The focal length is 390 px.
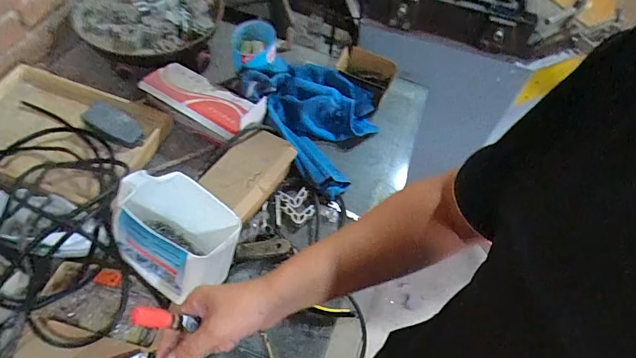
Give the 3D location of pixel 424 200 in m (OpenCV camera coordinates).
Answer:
(0.126, 0.026, 0.456)

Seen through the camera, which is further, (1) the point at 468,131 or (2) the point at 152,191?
(1) the point at 468,131

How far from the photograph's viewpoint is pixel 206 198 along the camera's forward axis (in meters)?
0.640

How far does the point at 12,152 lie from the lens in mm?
761

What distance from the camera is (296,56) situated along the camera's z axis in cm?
103.0

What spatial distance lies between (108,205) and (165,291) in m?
0.196

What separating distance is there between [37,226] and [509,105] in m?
1.142

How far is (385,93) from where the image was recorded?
0.938 m

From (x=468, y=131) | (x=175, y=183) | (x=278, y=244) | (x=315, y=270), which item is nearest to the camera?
(x=315, y=270)

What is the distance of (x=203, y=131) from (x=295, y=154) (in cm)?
20.8

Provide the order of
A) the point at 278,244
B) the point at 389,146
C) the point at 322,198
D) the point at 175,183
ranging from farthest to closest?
the point at 389,146 → the point at 322,198 → the point at 278,244 → the point at 175,183

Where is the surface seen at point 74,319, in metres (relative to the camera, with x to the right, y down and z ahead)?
(-0.388, 0.223, 0.614)

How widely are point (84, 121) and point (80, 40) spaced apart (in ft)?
0.717

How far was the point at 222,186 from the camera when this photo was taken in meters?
0.732

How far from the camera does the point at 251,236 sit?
73.6cm

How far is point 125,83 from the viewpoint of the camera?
91.7cm

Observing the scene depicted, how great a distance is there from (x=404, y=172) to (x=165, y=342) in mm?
650

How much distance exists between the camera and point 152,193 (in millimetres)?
653

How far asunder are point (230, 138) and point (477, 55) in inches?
24.04

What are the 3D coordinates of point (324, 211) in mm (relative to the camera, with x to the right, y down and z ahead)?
(14, 66, 787)

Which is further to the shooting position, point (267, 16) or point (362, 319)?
point (267, 16)

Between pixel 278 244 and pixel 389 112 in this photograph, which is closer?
pixel 278 244

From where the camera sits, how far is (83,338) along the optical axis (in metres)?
0.598
